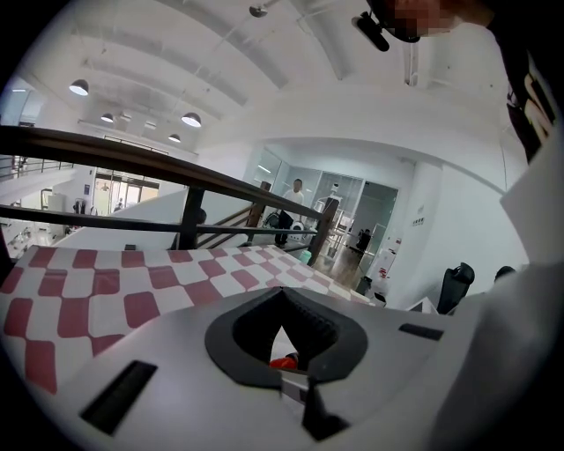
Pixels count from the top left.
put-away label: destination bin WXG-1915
### Does the camera see the spot at pixel (327, 181) at a greater distance than the dark railing at (189, 181)?
Yep

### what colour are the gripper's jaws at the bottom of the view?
the gripper's jaws are black.

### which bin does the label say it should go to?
bin WXG-1915

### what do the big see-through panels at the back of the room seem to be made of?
they look like they're made of glass.

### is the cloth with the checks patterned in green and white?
no, the checks on the cloth are a dull red and white.

### How far off is the spot at pixel (327, 181) from the dark railing at (189, 181)?
About 3.69 m

